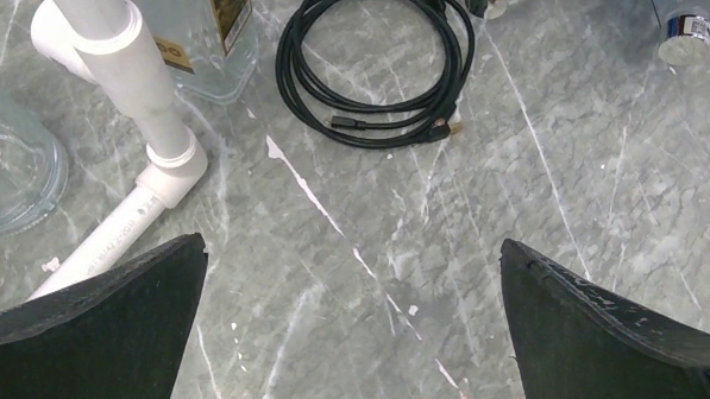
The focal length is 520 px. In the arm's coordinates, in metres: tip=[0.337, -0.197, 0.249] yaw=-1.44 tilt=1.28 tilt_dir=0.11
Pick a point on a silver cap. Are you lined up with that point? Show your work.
Silver cap: pixel (683, 50)
Where the gripper would land, going straight down: (335, 340)
Gap right in the image ~ 0.253 m
Gap up in the image ~ 0.209 m
Image right, in the arm's axes = (cos(yaw), sin(yaw)) = (cos(-1.44), sin(-1.44)) = (0.130, -0.991)
Image up, in the arm's axes = (-sin(yaw), cos(yaw)) = (0.991, 0.130)
Move = gap right * image right + gap up * image up = 0.253 * (0.130, -0.991) + 0.209 * (0.991, 0.130) = (0.240, -0.224) m
Target = tip + move = (0.337, -0.197) + (0.240, -0.224) = (0.577, -0.421) m
Distance to move = sqrt(0.240**2 + (-0.224)**2) = 0.328 m
Lined up (within 0.02 m)? 0.328 >= 0.02, so no
